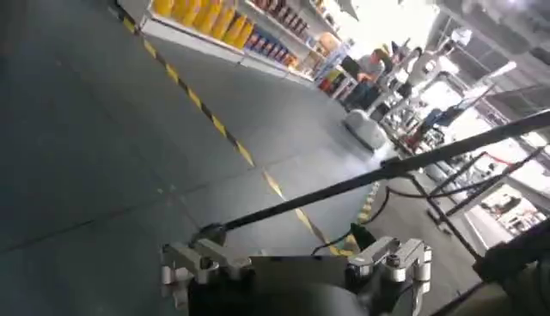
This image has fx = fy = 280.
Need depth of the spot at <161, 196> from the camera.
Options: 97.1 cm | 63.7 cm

63.7 cm

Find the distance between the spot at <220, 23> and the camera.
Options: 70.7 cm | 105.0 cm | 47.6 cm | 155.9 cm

155.9 cm

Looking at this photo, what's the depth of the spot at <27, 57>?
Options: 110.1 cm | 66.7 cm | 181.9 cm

66.7 cm

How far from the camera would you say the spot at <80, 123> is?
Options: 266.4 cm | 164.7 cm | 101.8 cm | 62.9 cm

62.9 cm

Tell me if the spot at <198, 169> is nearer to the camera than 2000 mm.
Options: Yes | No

Yes

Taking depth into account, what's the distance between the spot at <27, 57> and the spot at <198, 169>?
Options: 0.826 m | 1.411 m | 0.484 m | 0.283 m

0.484 m

